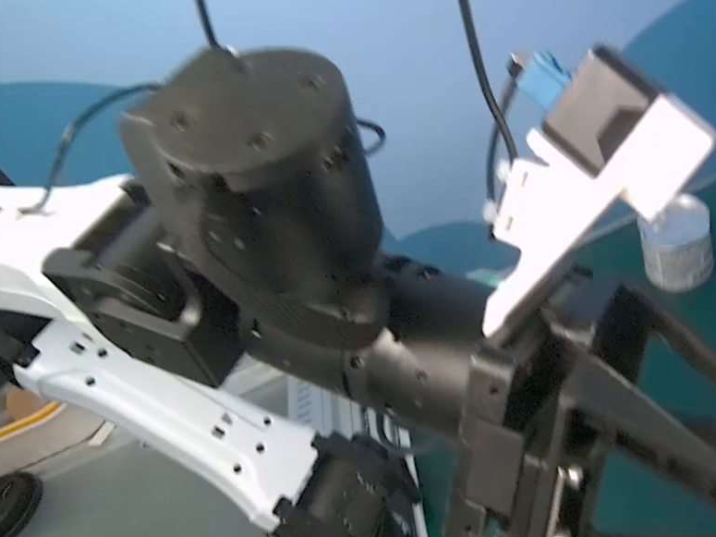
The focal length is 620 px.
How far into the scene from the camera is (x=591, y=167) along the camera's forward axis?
190 millimetres

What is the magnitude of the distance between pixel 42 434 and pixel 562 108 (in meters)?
0.769

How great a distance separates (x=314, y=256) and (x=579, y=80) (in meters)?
0.105

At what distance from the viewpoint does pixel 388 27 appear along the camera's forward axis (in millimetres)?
595

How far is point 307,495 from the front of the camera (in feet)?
1.536

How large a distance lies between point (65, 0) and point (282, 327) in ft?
1.453

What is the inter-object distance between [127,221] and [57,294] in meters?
0.067

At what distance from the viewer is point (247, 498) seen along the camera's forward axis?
461mm

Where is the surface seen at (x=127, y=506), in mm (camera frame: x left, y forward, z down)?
(233, 753, 235)

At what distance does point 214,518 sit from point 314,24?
1.526 ft

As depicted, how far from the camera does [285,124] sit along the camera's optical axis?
0.202 meters

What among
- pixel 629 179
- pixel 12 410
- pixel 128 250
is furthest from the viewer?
pixel 12 410

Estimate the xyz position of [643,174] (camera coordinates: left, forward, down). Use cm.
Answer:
(-9.0, 18.0, -2.8)

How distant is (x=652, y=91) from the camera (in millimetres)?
178

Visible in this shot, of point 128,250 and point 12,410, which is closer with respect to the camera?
point 128,250

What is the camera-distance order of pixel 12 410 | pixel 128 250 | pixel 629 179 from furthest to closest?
pixel 12 410 > pixel 128 250 > pixel 629 179

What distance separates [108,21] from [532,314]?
50.4cm

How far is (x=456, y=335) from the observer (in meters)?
0.223

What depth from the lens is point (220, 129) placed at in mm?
208

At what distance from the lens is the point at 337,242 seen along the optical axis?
220 millimetres

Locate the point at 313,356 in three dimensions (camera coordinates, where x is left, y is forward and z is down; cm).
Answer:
(1.5, 25.9, 3.2)
